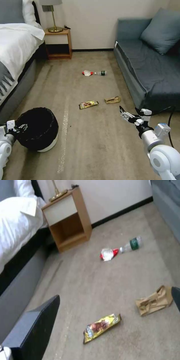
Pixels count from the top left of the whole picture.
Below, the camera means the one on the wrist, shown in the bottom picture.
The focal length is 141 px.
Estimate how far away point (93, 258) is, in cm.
130.8
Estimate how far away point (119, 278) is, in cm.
94.1
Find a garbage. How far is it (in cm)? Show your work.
Pixel: (101, 327)
Edge pixels: (83, 335), (120, 316)
Size in the image = √((120 − 83)² + (335 − 316)²) = 42 px
Physical size ≈ 20.2 cm
Depth = focal length × physical size ÷ size in the image = 141 × 20.2 ÷ 42 = 67.8 cm
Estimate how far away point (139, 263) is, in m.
0.96
